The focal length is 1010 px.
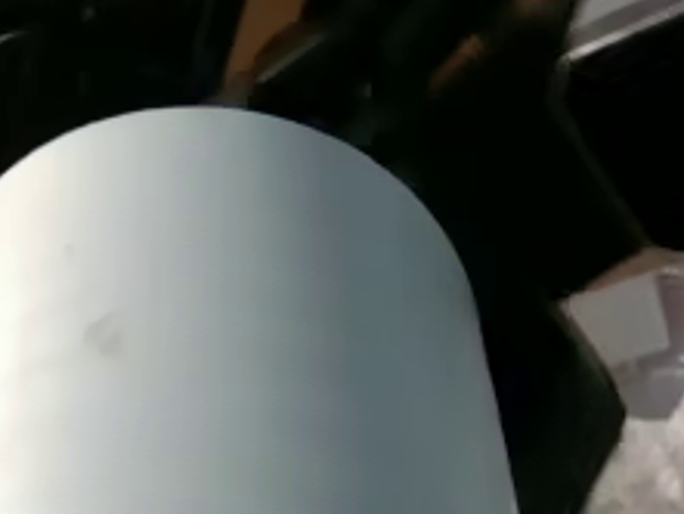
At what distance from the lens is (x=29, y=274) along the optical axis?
0.09 meters

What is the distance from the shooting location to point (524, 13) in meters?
0.19

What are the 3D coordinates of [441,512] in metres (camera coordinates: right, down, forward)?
(0.008, 0.022, 0.086)

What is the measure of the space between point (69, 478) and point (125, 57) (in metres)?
0.17

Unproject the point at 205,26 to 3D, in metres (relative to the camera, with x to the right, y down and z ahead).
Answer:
(-0.032, -0.053, 0.236)

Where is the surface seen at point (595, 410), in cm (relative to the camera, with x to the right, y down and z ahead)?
(4.5, 2.8, 19.1)

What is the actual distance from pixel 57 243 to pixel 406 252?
0.116ft

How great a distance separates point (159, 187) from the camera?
0.10 meters

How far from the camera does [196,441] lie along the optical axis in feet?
0.26

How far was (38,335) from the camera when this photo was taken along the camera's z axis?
8.7 centimetres

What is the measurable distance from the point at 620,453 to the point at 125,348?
524mm

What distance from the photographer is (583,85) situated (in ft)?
0.53

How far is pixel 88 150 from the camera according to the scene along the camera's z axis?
0.338 feet

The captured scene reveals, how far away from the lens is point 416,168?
19.5 cm

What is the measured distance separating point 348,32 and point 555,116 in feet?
0.22

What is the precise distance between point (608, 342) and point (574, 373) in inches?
19.25

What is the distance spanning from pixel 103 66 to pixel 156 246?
5.98 inches

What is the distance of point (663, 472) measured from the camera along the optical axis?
1.813ft
